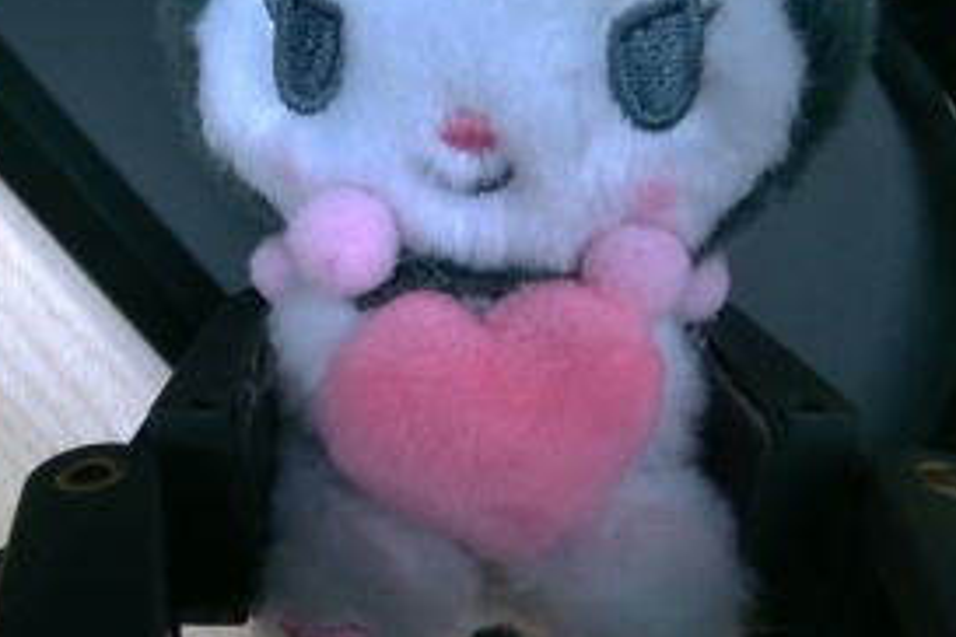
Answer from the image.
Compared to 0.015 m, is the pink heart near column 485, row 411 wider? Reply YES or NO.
YES

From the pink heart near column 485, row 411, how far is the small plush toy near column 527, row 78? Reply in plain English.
approx 0.030 m

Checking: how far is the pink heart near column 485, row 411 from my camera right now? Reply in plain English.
It's roughly 0.068 m from the lens.

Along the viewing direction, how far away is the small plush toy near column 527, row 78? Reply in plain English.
About 0.068 m from the camera.

